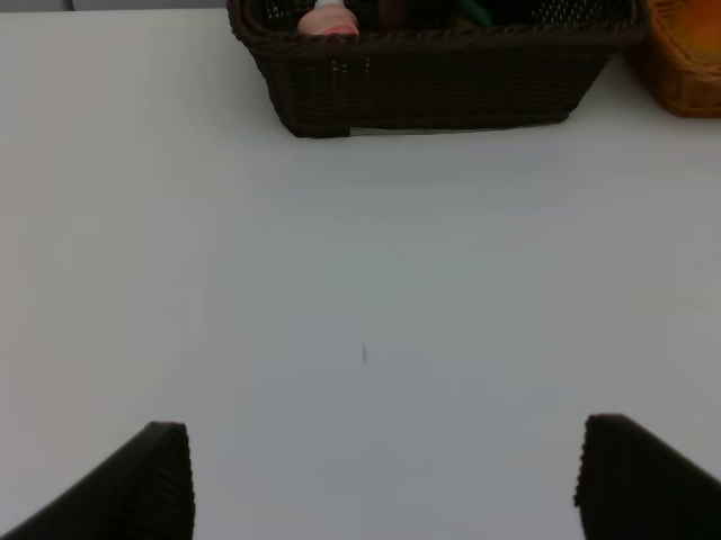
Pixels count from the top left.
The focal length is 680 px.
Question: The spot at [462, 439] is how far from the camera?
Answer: Roughly 16.2 inches.

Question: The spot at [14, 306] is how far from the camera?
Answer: Roughly 17.6 inches.

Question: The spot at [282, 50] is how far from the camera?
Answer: Roughly 18.3 inches.

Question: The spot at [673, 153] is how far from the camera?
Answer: Roughly 22.9 inches.

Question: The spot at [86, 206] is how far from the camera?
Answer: Roughly 19.8 inches.

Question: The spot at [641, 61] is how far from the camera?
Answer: Roughly 24.5 inches.

